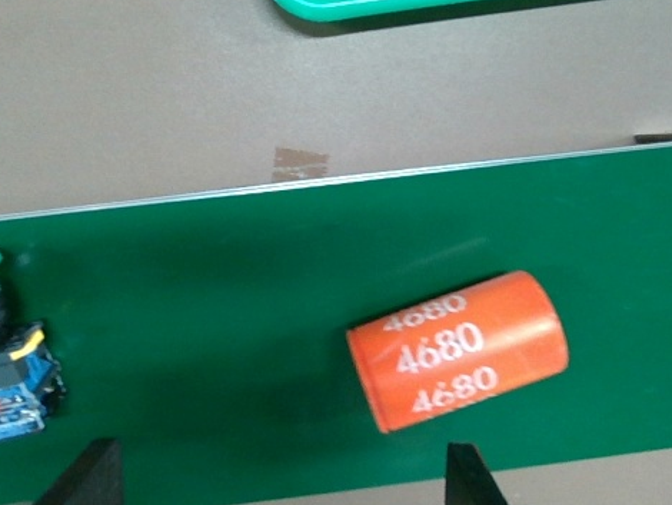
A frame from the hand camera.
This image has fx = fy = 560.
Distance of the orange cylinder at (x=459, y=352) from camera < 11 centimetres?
No.

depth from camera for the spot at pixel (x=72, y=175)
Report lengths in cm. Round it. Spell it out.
Thirty centimetres.

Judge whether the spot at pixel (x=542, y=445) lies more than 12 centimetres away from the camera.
Yes.

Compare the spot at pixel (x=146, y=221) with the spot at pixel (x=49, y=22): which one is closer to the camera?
The spot at pixel (x=146, y=221).

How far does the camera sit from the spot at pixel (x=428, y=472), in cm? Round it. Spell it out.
Twenty-seven centimetres.

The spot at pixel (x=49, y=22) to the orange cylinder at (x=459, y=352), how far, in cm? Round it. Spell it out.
Twenty-six centimetres.

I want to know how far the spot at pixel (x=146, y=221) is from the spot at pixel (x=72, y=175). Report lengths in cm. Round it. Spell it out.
Nine centimetres.

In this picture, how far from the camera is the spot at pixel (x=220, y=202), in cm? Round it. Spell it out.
Twenty-four centimetres.

